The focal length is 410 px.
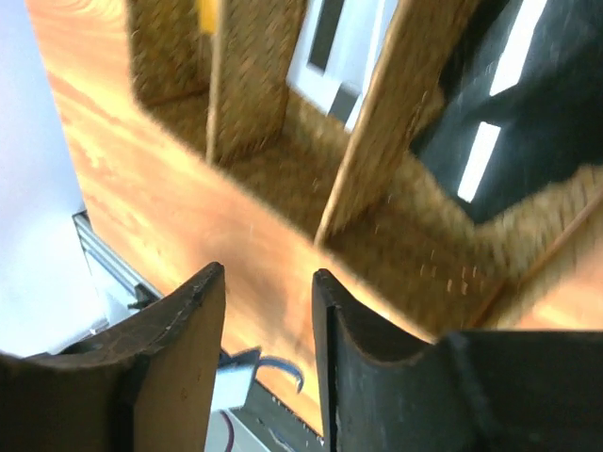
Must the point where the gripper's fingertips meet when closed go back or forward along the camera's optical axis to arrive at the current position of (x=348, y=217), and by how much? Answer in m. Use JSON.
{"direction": "forward", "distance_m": 0.060}

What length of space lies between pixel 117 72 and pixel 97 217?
30.2 centimetres

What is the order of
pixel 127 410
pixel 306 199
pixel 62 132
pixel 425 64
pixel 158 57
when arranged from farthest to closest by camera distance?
pixel 62 132, pixel 158 57, pixel 306 199, pixel 425 64, pixel 127 410

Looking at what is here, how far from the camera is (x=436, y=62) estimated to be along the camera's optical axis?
0.570 ft

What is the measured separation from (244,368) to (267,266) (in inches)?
3.44

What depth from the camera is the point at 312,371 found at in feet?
1.25

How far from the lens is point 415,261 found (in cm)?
21.4

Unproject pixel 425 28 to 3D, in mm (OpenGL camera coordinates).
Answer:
(45, 71, -147)

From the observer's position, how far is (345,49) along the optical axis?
206mm

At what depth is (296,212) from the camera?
21.9 centimetres

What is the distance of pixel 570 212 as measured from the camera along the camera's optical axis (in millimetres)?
176

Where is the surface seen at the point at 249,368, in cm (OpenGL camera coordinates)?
(-4.1, -11.1, -31.4)

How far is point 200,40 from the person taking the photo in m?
0.27

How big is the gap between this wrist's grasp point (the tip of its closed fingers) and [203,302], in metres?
0.04

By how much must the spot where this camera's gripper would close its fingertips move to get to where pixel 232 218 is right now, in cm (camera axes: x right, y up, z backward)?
(-4.9, 2.4, -21.1)

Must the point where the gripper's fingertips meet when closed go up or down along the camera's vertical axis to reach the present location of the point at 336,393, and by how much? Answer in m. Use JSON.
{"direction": "down", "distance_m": 0.021}

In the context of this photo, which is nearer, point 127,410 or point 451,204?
point 127,410

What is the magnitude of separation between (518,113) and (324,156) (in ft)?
0.37

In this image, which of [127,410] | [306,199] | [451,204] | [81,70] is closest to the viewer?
[127,410]

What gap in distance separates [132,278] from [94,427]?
2.027 ft

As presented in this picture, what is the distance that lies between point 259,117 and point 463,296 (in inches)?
5.89

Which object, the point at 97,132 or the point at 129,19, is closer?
the point at 129,19

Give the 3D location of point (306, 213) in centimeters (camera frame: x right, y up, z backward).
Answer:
(0.3, 0.7, -22.3)

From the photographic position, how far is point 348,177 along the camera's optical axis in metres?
0.17

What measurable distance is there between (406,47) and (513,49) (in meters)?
0.05

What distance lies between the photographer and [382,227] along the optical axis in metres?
0.23

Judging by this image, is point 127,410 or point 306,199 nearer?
point 127,410
